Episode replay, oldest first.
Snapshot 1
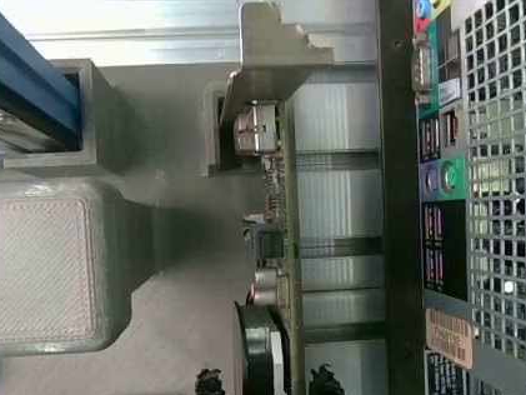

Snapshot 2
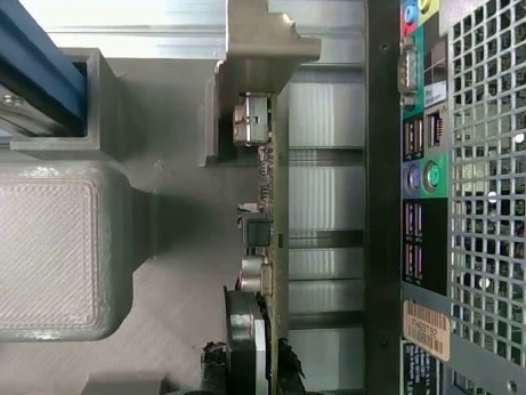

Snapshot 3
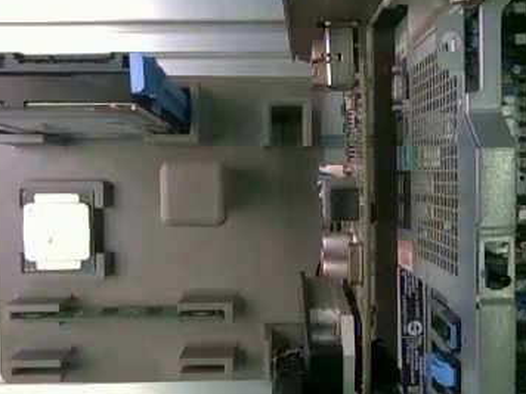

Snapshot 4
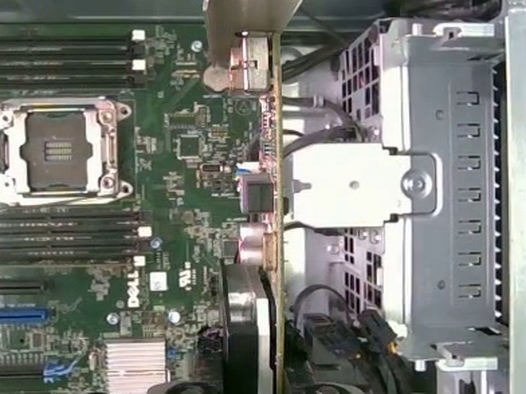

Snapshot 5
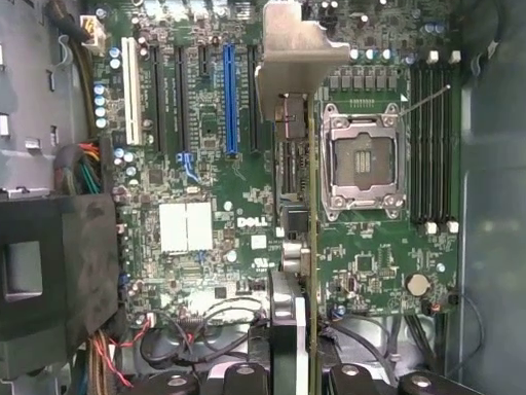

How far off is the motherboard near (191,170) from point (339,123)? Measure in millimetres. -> 135 mm
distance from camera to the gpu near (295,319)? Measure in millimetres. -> 130 mm
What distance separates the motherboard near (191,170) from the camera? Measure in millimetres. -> 354 mm
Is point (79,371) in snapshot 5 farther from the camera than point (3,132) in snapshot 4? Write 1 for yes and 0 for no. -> 0
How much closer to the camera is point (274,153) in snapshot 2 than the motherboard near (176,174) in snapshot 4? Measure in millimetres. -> 241 mm
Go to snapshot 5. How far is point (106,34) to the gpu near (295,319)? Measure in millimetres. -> 313 mm
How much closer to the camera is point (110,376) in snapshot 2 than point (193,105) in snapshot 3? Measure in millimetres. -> 163 mm
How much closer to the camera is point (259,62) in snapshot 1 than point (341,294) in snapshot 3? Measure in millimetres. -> 44 mm
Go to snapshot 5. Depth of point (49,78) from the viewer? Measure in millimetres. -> 290 mm
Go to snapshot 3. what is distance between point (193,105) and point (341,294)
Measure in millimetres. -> 239 mm
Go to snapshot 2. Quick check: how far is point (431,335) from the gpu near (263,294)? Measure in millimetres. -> 82 mm
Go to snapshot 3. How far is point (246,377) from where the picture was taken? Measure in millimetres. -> 398 mm
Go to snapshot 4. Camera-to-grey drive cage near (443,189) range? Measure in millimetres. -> 318 mm
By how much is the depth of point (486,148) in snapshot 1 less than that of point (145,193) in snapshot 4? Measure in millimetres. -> 206 mm
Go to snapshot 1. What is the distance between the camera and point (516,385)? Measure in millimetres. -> 147 mm
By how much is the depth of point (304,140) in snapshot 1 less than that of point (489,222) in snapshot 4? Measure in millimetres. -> 93 mm
